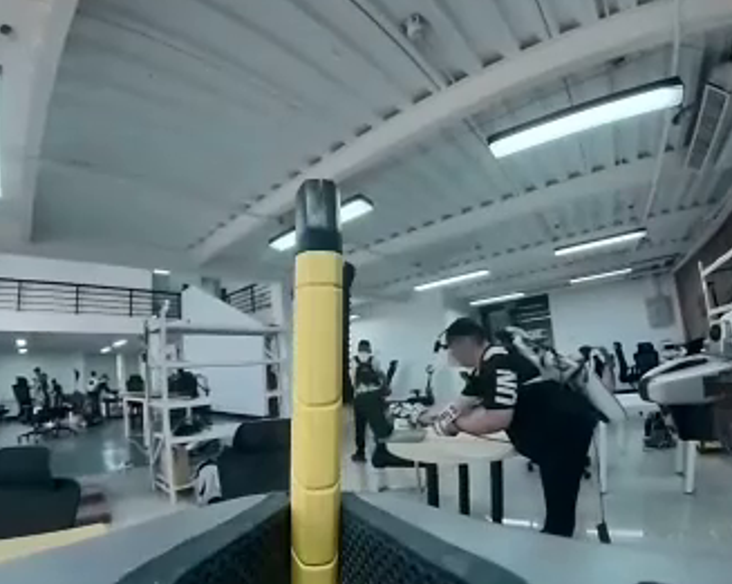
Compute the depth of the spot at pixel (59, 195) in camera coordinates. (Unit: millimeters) 2192 mm
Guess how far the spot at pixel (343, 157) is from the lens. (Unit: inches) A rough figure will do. 98 in
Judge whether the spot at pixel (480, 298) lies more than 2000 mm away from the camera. Yes
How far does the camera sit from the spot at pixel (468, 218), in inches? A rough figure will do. 155 in
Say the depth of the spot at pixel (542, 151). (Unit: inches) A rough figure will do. 110 in
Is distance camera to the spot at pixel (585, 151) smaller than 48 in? No
